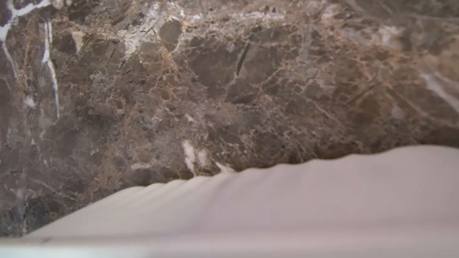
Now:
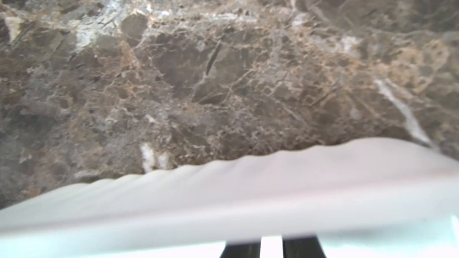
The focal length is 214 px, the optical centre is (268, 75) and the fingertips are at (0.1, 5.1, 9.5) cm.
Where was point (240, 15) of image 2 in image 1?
[267, 12]
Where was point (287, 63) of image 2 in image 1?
[318, 59]
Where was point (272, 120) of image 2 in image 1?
[304, 120]
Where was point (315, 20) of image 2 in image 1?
[348, 10]
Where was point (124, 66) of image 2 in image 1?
[164, 69]
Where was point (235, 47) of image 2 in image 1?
[263, 45]
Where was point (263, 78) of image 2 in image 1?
[293, 76]
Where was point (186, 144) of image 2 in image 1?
[222, 142]
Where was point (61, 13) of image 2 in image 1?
[112, 25]
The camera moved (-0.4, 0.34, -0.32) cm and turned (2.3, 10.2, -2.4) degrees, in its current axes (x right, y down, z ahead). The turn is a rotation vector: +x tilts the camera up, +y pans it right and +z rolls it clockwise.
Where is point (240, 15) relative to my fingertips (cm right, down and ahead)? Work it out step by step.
In image 1: (267, 12)
Lens distortion: small
Without the rotation = (267, 12) rotated by (-2.3, -10.2, 2.4) degrees = (231, 20)
Parallax in x = 231 - 240 = -9 px, too small to triangulate
Depth by eye ≈ 10.9 cm
Right of the camera ≈ -1.4 cm
Down from the camera ≈ -2.9 cm
From the fingertips = (right, down, depth) - fingertips = (-1.4, -2.9, 10.9) - (0.1, 5.1, 9.5) = (-1.5, -8.0, 1.4) cm
If I closed now, would that point be between the fingertips? no
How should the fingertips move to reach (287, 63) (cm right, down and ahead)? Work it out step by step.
In image 1: (318, 59)
Lens distortion: small
Without the rotation = (318, 59) rotated by (-2.3, -10.2, 2.4) degrees = (279, 69)
Parallax in x = 279 - 287 = -8 px, too small to triangulate
Depth by eye ≈ 10.5 cm
Right of the camera = (x - centre x) · depth / focal length = (287 - 268) · 10.5 / 214 = 0.9 cm
Down from the camera = (y - centre y) · depth / focal length = (63 - 75) · 10.5 / 214 = -0.6 cm
From the fingertips = (right, down, depth) - fingertips = (0.9, -0.6, 10.5) - (0.1, 5.1, 9.5) = (0.8, -5.7, 1.0) cm
If I closed now, would that point be between the fingertips? no
